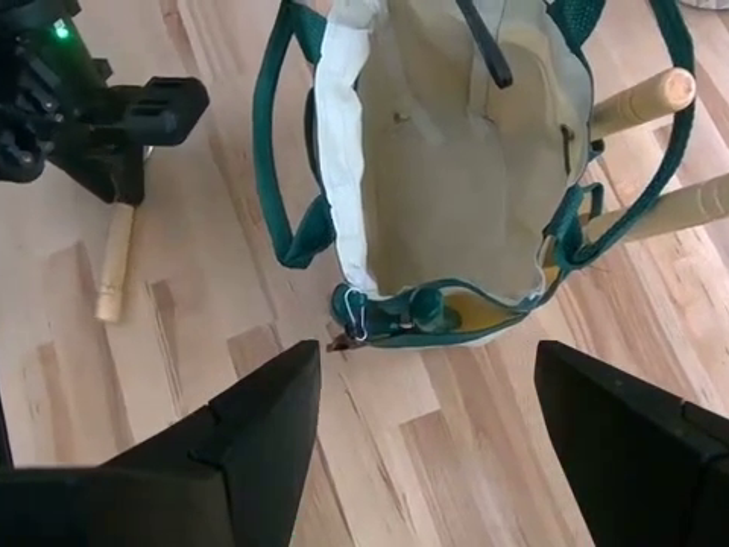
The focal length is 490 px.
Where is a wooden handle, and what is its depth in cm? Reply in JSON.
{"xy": [662, 93], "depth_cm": 19.2}
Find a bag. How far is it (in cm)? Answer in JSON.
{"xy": [447, 116], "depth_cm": 37.9}
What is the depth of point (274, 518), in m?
0.074
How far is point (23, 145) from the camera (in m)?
0.265
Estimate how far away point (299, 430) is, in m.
0.087
